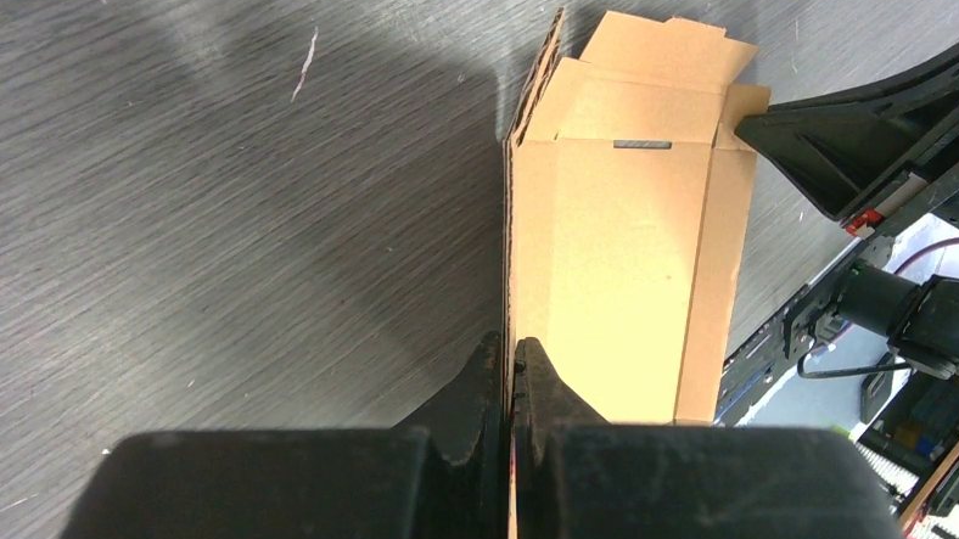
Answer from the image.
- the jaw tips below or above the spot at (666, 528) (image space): above
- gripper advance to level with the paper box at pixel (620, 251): 12cm
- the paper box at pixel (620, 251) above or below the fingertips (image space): above
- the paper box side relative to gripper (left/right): right
